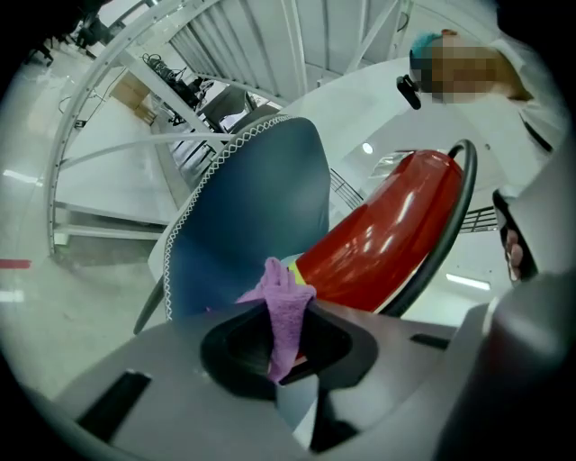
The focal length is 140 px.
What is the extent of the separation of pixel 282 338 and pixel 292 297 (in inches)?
1.44

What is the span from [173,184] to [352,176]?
21.429 ft

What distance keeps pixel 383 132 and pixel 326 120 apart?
17.547 feet

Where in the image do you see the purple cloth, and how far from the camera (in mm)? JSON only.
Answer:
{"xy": [284, 302], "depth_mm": 85}

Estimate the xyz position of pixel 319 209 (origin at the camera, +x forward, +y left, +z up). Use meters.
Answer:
(0.453, -0.114, 0.071)

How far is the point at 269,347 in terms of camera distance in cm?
8.7

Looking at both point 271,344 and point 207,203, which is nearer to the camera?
point 271,344

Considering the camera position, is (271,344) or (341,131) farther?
(341,131)

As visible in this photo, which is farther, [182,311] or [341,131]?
[341,131]

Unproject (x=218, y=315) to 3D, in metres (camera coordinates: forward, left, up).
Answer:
(0.063, 0.038, -0.048)

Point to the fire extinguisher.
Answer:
(386, 239)

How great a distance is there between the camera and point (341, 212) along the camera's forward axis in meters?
5.704

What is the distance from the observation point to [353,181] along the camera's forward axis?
560.6 centimetres

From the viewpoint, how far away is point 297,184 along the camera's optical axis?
0.309m

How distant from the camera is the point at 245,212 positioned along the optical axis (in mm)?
260

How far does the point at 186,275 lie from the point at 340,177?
6.771 meters

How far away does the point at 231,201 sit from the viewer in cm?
22.4

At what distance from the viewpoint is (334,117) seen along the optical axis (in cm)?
35.9

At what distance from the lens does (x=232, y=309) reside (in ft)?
0.238
